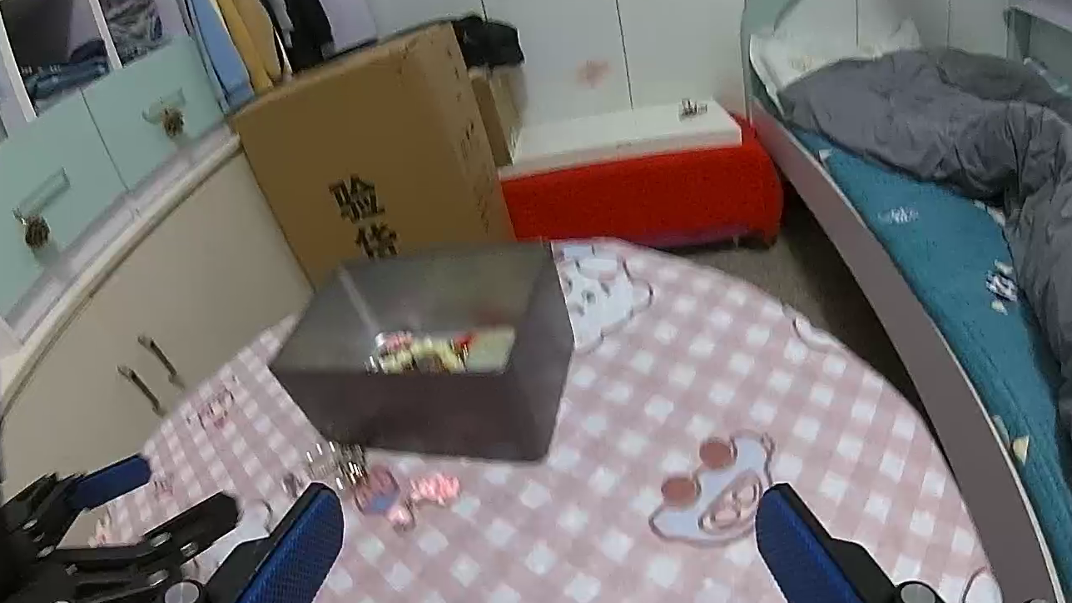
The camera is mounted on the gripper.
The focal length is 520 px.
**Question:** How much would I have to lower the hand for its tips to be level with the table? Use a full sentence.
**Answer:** The tool tip's height over the table is 95mm.

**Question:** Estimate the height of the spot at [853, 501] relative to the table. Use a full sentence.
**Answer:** Measured up from the table, the spot at [853, 501] is at 0mm.

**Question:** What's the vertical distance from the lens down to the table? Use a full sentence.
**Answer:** The lens's height over the table is 208mm.

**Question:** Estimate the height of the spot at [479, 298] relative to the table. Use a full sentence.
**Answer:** The spot at [479, 298] is 31mm above the table.

